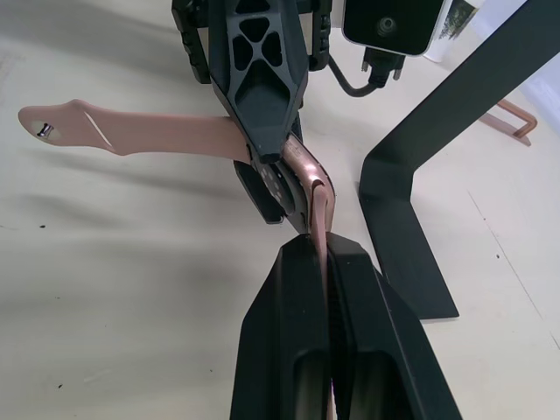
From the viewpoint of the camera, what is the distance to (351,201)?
10.08 inches

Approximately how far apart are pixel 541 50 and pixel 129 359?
258mm

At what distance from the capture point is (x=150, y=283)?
0.156m

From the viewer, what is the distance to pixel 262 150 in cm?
8.8

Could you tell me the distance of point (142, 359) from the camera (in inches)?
5.46

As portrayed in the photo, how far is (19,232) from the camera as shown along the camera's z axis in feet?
0.473

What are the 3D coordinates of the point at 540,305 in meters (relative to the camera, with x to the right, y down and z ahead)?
(0.217, 0.082, 0.293)

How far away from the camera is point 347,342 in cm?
6.0

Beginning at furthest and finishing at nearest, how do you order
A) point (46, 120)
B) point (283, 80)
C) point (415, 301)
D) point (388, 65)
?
point (415, 301), point (388, 65), point (46, 120), point (283, 80)

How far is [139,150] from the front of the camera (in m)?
0.118

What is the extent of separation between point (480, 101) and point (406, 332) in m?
0.210

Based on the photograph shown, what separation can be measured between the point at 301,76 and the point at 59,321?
128mm

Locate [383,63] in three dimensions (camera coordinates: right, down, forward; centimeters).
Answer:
(5.2, -7.6, 18.0)

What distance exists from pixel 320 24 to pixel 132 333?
0.513ft

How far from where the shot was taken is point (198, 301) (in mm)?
160

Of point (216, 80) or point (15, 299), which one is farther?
point (15, 299)

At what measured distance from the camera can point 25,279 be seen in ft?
0.447

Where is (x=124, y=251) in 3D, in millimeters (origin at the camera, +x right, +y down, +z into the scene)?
(-73, 19, 159)

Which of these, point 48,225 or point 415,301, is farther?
point 415,301

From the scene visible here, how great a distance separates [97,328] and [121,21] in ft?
0.718

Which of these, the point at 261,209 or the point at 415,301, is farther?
the point at 415,301

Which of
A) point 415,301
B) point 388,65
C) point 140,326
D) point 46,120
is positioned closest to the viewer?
point 46,120

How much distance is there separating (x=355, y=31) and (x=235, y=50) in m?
0.089
